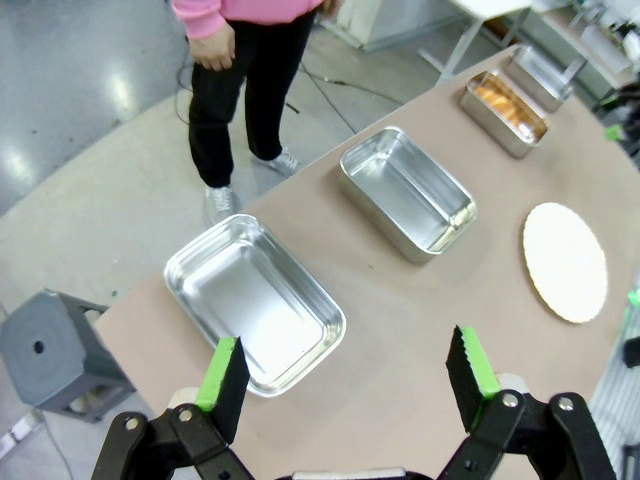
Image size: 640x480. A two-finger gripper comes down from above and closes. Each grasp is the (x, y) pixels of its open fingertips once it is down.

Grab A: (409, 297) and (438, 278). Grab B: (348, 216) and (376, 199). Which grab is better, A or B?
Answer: B

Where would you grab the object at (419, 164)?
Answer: [[441, 233], [457, 250]]

